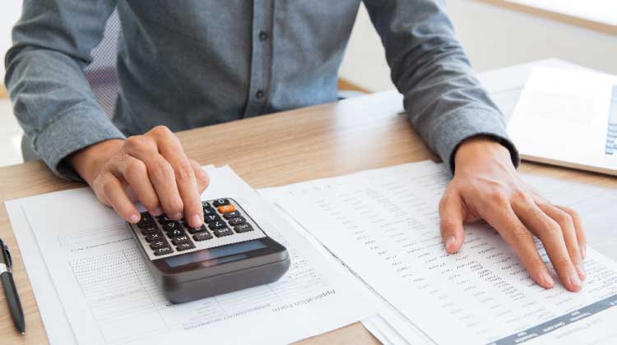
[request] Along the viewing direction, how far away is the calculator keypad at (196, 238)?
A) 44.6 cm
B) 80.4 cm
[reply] B
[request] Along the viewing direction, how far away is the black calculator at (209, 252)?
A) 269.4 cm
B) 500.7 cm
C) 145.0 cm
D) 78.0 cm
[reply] D
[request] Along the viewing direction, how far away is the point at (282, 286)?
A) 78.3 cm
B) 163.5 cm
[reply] A
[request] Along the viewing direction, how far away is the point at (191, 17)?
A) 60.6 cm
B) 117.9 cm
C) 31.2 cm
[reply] B
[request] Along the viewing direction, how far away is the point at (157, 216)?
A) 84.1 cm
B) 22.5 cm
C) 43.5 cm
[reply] A
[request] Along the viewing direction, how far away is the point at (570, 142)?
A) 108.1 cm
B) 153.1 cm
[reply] A
